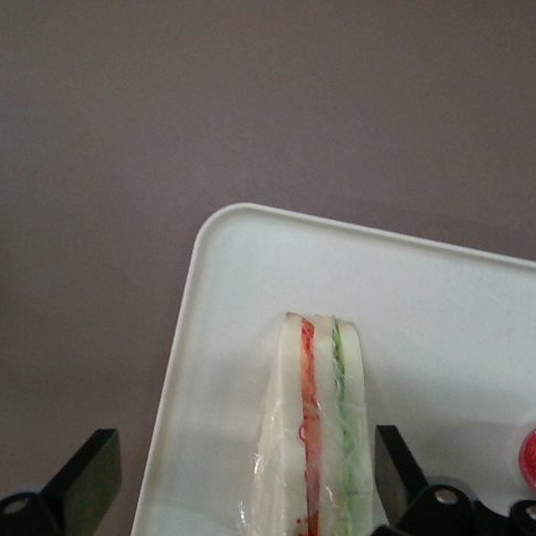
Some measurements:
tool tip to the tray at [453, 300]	17.1cm.
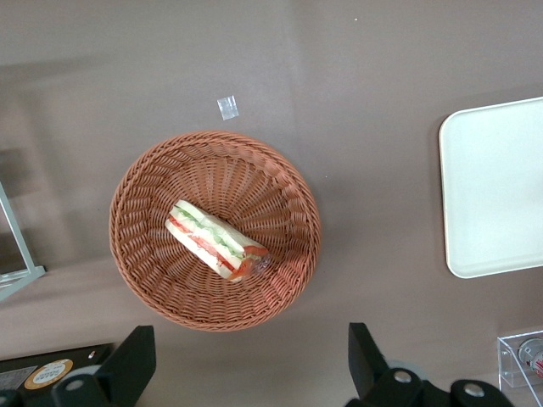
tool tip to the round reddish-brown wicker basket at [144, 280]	37.8cm.
